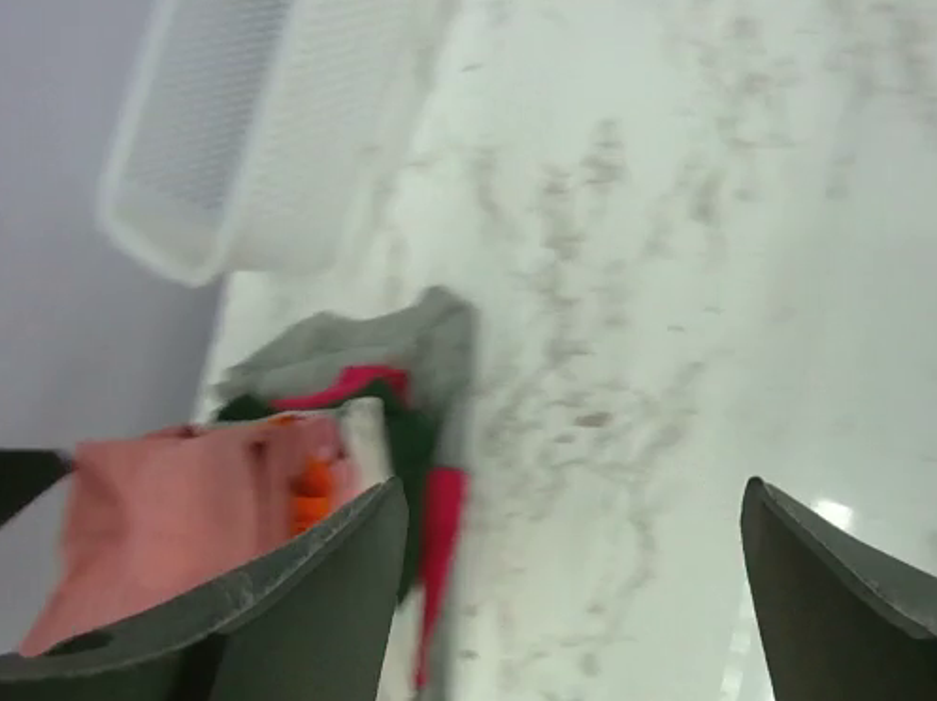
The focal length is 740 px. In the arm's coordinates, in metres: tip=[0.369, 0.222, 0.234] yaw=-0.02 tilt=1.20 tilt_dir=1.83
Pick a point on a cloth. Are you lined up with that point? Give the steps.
Cloth: at (172, 507)
Where the gripper would land if lowered straight down: (870, 546)
Error right in the image ≈ -0.379 m
Error up in the image ≈ 0.032 m
Image right, in the arm's axes = (cos(yaw), sin(yaw)) = (cos(-0.02), sin(-0.02)) = (1.000, -0.020)
Image up, in the arm's axes = (-sin(yaw), cos(yaw)) = (0.020, 1.000)
Move = error right * image right + error up * image up = -0.379 * (1.000, -0.020) + 0.032 * (0.020, 1.000) = (-0.378, 0.040) m
Target = tip + move = (0.369, 0.222) + (-0.378, 0.040) = (-0.009, 0.262) m
Length of the move = sqrt((-0.378)^2 + 0.040^2) = 0.380 m
Lined up (within 0.02 m)? 0.380 >= 0.02, so no
